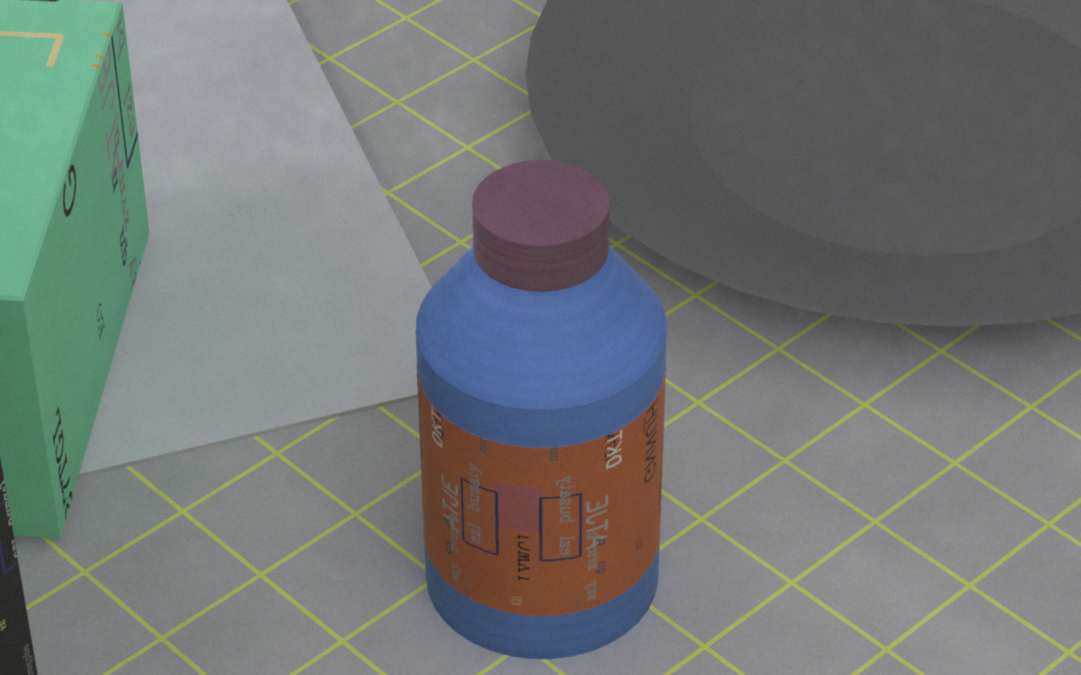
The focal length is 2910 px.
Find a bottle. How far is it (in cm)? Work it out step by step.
Position in the image: (541, 423)
Edge pixels: (418, 409), (664, 409)
Span in pixels = 664 − 418 = 246 px
Actual span ≈ 5.6 cm
Distance from the camera = focal length × actual span / span in pixels = 2910 × 5.6 / 246 = 66.2 cm
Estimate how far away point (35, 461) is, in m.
0.700
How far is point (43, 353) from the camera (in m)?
0.689
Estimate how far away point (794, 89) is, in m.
0.853
